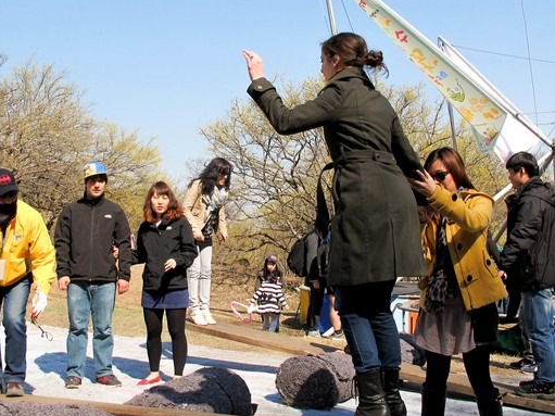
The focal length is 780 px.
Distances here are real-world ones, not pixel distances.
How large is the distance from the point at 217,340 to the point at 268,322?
2.27 metres

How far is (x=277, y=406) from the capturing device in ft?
21.1

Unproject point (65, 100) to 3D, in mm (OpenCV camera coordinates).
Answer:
(-10310, -5236, 37879)

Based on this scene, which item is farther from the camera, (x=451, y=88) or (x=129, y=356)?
(x=451, y=88)

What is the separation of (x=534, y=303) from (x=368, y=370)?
311 centimetres

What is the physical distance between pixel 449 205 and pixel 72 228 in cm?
419

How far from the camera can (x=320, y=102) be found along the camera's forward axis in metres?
3.75

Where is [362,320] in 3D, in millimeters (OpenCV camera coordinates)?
(424, 565, 3937)

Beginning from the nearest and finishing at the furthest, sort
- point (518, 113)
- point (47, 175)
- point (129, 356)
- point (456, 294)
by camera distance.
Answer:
point (456, 294) → point (129, 356) → point (518, 113) → point (47, 175)

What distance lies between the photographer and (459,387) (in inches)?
247

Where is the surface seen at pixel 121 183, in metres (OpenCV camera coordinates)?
(-8.39, -1.34, 41.84)

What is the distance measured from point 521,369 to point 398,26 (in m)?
8.72

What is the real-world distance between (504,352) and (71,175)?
92.4ft

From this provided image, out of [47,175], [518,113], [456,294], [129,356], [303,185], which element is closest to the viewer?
[456,294]

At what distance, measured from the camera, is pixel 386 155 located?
3856 millimetres

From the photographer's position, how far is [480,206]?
4.26m

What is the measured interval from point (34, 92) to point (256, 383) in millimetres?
32828

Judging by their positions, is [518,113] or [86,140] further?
[86,140]

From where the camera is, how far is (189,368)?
27.1 feet

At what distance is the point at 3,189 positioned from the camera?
237 inches

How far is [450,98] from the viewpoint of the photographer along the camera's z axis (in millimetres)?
15809

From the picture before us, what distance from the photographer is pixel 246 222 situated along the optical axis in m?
31.2

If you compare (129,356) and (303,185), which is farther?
(303,185)
